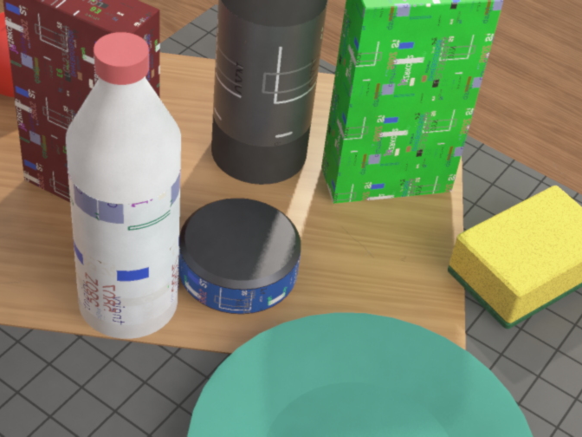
Question: How far is the bottle at (125, 195) to point (480, 252)? [cm] A rough figure will do. Spell it out.
Answer: twenty-six centimetres

Question: which one is more distant the bottle at (125, 195) or the can at (239, 256)
Answer: the can

Question: Point (216, 351) vs point (223, 169), which is nearer the lens?
Answer: point (216, 351)

Question: how about point (200, 178), is it farther than 60 centimetres from the camera
Answer: yes

Question: the depth at the sponge at (531, 256)? [cm] A rough figure will do. Spell it out.
Answer: seventy-eight centimetres

